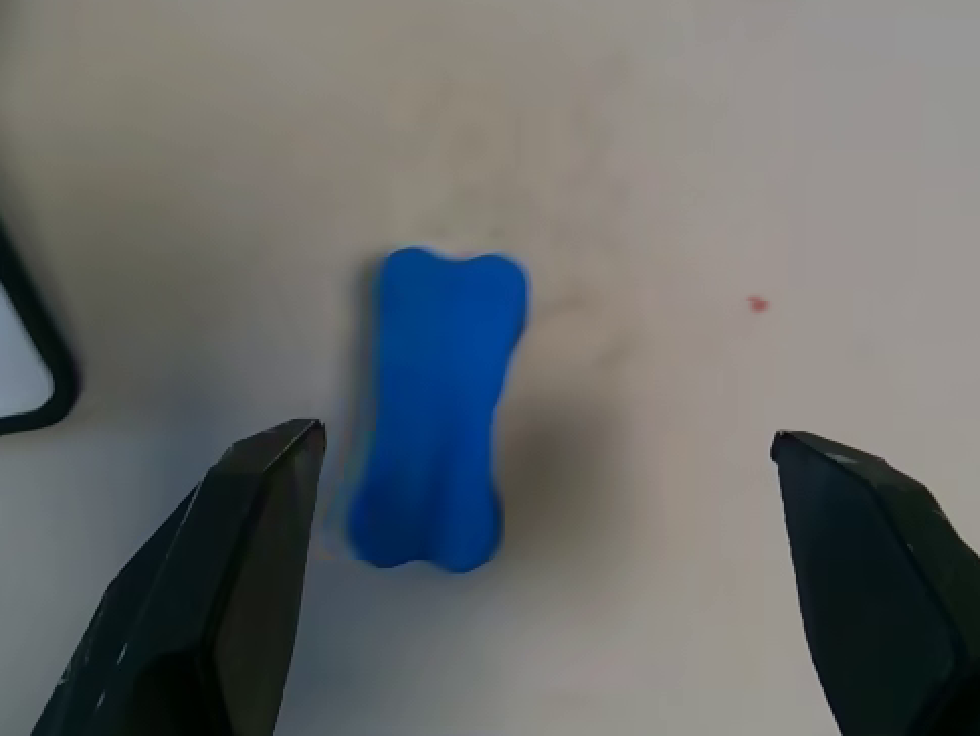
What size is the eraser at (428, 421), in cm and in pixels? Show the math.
Actual span ~ 6.3 cm
Edges: (411, 561), (449, 256)
Apparent span = sqrt((449 - 411)**2 + (561 - 256)**2) = 307 px
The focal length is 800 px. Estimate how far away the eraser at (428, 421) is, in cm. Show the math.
Distance = focal length * actual span / apparent span = 800 * 6.3 / 307 = 16.4 cm
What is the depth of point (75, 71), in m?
0.181
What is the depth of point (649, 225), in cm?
16.9
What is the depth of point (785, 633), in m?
0.159
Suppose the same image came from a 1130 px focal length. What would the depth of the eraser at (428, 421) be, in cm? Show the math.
Distance = focal length * actual span / apparent span = 1130 * 6.3 / 307 = 23.2 cm
